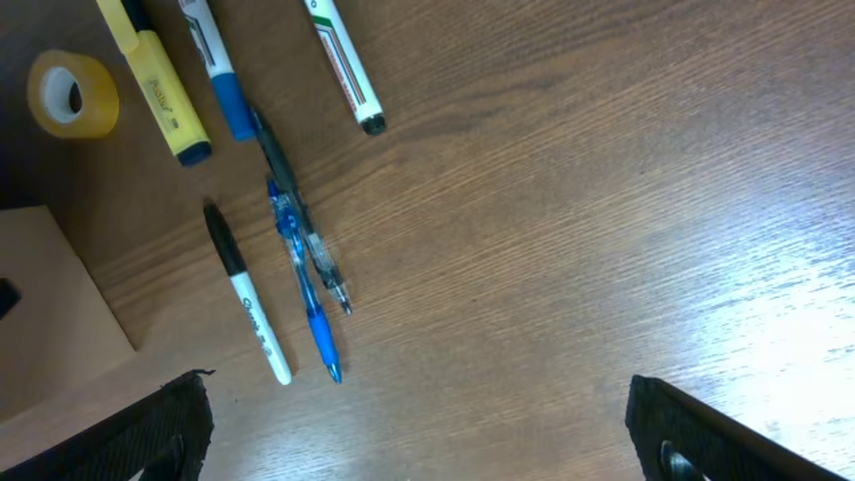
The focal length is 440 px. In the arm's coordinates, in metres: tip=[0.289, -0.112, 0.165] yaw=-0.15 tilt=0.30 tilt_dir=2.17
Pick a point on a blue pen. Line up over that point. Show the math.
Blue pen: at (281, 199)
Going straight down, the gripper lands at: (485, 238)
Error right in the image ~ -0.131 m
Error up in the image ~ 0.021 m
Image right, in the arm's axes = (cos(yaw), sin(yaw)) = (cos(-0.15), sin(-0.15)) = (0.989, -0.149)
Image up, in the arm's axes = (-sin(yaw), cos(yaw)) = (0.149, 0.989)
Move = error right * image right + error up * image up = -0.131 * (0.989, -0.149) + 0.021 * (0.149, 0.989) = (-0.126, 0.040) m
Goal = tip + move = (0.289, -0.112) + (-0.126, 0.040) = (0.163, -0.072) m
Distance to move = sqrt((-0.126)**2 + 0.040**2) = 0.132 m
Already lined up (within 0.02 m)? 0.132 >= 0.02, so no
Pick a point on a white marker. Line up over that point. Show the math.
White marker: at (218, 227)
Going straight down, the gripper lands at: (485, 238)
Error right in the image ~ -0.181 m
Error up in the image ~ 0.000 m
Image right, in the arm's axes = (cos(yaw), sin(yaw)) = (cos(-0.15), sin(-0.15)) = (0.989, -0.149)
Image up, in the arm's axes = (-sin(yaw), cos(yaw)) = (0.149, 0.989)
Move = error right * image right + error up * image up = -0.181 * (0.989, -0.149) + 0.000 * (0.149, 0.989) = (-0.179, 0.027) m
Goal = tip + move = (0.289, -0.112) + (-0.179, 0.027) = (0.110, -0.085) m
Distance to move = sqrt((-0.179)**2 + 0.027**2) = 0.181 m
Already lined up (within 0.02 m)? 0.181 >= 0.02, so no
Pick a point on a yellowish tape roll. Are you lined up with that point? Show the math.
Yellowish tape roll: at (72, 98)
Going straight down, the gripper lands at: (485, 238)
Error right in the image ~ -0.285 m
Error up in the image ~ 0.086 m
Image right, in the arm's axes = (cos(yaw), sin(yaw)) = (cos(-0.15), sin(-0.15)) = (0.989, -0.149)
Image up, in the arm's axes = (-sin(yaw), cos(yaw)) = (0.149, 0.989)
Move = error right * image right + error up * image up = -0.285 * (0.989, -0.149) + 0.086 * (0.149, 0.989) = (-0.269, 0.128) m
Goal = tip + move = (0.289, -0.112) + (-0.269, 0.128) = (0.020, 0.016) m
Distance to move = sqrt((-0.269)**2 + 0.128**2) = 0.298 m
Lined up (within 0.02 m)? 0.298 >= 0.02, so no
